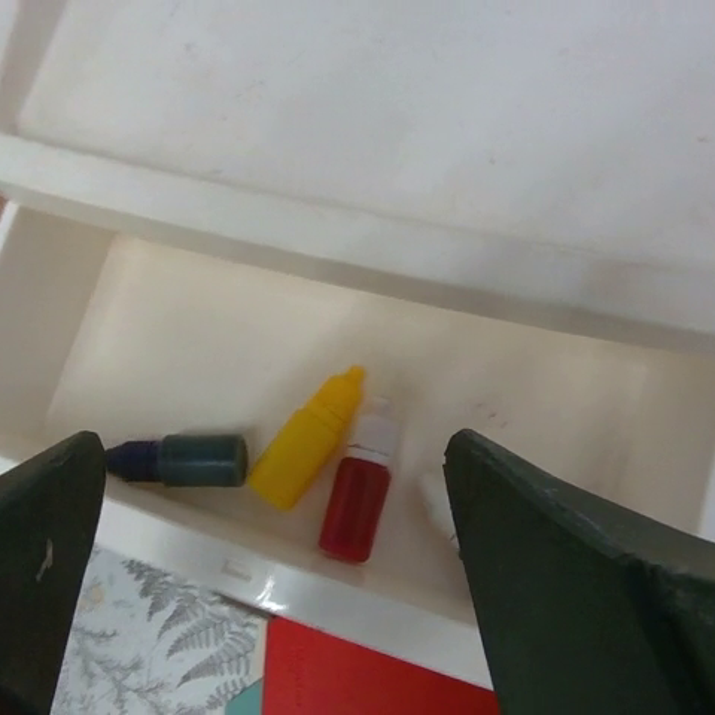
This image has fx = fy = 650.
From the jaws, how far left or right is the yellow bottle? I need it in inches. Tell me briefly.
Answer:
Should be 0.4 inches to the right.
fingertips to the yellow bottle, forward component along the approach axis only? I need it in inches. Tell me briefly.
Answer:
About 1.9 inches.
